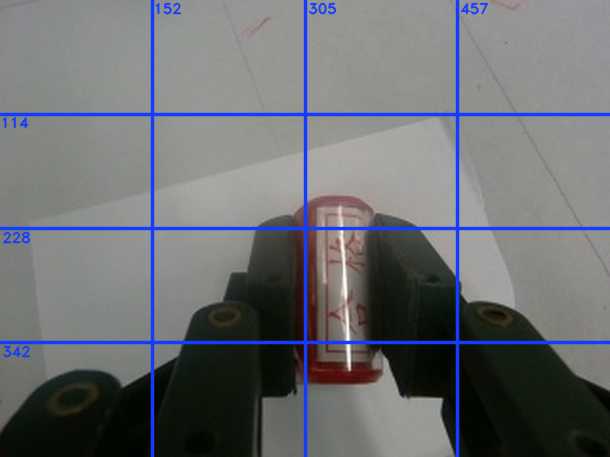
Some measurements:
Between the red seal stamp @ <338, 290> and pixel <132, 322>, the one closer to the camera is the red seal stamp @ <338, 290>.
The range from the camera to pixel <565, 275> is 14.1 cm.
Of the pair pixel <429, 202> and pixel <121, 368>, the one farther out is pixel <429, 202>.
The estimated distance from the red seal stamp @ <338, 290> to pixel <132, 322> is 7.5 cm.
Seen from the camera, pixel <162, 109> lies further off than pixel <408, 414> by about 2.8 cm.
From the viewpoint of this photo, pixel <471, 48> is 16.9 cm away.
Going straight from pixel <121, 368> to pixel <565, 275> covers 14.7 cm.
